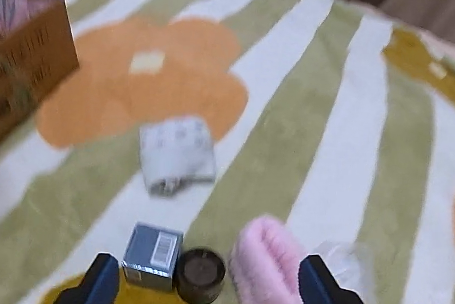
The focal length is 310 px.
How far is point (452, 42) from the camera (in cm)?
62.5
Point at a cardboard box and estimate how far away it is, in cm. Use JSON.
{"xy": [4, 78], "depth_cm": 24.2}
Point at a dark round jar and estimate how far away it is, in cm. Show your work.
Position in the image: (200, 275)
Edges: (175, 271), (223, 282)
Size in the image = √((223 − 175)² + (282 − 271)²) = 49 px
True size ≈ 3.5 cm
Distance = focal length × true size ÷ size in the image = 310 × 3.5 ÷ 49 = 22.1 cm
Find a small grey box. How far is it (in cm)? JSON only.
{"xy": [153, 257], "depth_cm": 20.9}
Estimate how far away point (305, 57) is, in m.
0.417
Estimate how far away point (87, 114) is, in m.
0.309
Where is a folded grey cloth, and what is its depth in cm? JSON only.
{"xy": [179, 156], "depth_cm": 25.6}
